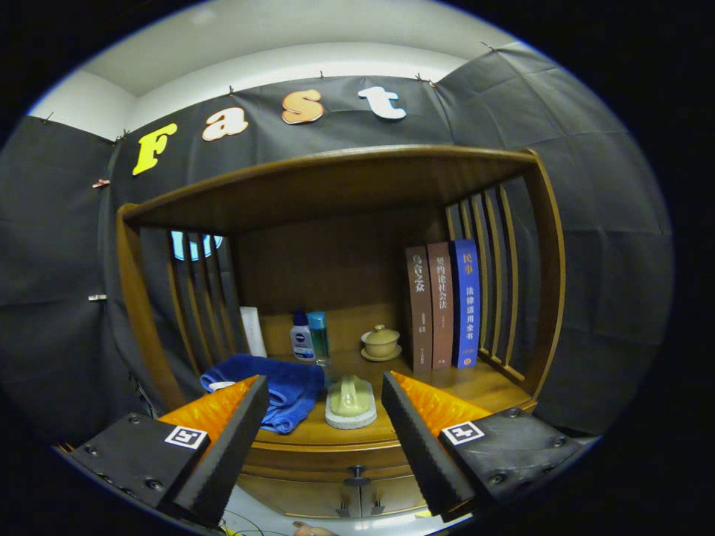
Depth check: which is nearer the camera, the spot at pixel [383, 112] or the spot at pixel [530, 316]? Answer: The spot at pixel [530, 316]
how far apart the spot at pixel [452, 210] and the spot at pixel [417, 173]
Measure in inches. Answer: 12.9 inches
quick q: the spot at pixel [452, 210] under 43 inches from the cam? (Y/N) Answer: Y
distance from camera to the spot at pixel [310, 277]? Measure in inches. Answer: 22.5 inches
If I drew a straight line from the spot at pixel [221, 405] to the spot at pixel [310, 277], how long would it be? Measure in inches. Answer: 19.4 inches
